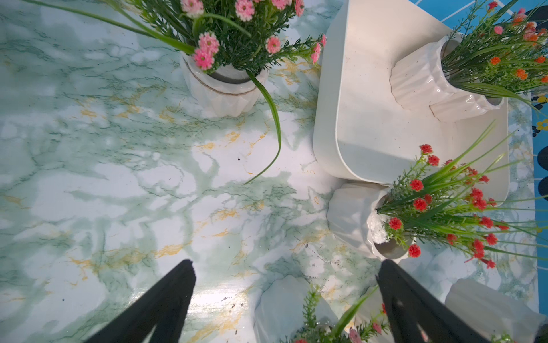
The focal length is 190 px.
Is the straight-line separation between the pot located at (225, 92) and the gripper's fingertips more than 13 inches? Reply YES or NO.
NO.

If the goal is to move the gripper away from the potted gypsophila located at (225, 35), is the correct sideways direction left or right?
right

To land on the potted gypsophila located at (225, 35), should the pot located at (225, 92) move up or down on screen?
up

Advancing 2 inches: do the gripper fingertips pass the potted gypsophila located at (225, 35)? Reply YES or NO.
NO.

